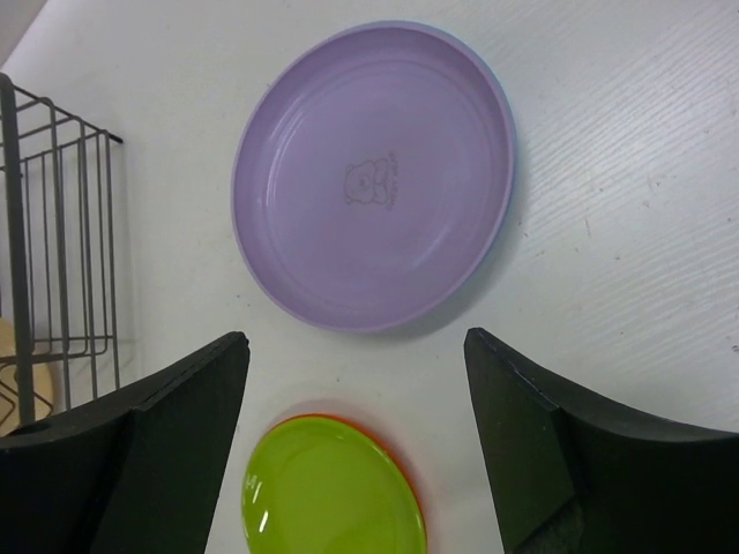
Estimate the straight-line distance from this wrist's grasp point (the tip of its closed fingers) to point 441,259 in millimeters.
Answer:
148

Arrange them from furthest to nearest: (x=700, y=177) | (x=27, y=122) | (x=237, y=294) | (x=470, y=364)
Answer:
(x=27, y=122), (x=237, y=294), (x=700, y=177), (x=470, y=364)

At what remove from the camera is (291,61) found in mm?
351

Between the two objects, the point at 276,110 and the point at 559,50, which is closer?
the point at 559,50

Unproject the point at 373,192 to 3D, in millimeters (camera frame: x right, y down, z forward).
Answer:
(1, -60, 311)

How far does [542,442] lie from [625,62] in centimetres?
25.3

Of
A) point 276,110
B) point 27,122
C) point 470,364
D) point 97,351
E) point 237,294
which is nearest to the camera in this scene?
point 470,364

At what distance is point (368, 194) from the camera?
1.024 feet

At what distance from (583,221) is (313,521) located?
275mm

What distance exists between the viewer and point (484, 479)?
0.940ft

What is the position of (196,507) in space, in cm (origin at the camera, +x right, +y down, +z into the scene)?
(-4.1, 5.3, 10.6)

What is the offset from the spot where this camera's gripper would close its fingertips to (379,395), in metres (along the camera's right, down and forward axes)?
(0.010, 0.061, 0.170)

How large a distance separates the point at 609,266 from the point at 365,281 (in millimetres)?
148

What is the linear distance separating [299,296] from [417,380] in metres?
0.100

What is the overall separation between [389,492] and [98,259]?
1.156 feet

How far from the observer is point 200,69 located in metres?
0.392

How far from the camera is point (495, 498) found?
0.380ft

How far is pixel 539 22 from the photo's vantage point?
10.72 inches

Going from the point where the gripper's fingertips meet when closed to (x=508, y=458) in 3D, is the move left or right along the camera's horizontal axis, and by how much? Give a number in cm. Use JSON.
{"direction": "right", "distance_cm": 3.7}

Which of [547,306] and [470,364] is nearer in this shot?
[470,364]

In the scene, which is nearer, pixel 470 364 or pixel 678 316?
pixel 470 364

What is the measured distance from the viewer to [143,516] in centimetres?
8.2

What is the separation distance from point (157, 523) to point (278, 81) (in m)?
0.302

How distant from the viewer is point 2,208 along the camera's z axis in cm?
49.1

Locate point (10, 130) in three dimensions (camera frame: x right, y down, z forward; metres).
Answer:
(-0.259, -0.107, 0.324)

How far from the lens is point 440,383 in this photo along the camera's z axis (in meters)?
0.299

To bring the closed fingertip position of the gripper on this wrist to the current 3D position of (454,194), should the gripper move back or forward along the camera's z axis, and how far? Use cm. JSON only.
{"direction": "forward", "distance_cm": 13.6}
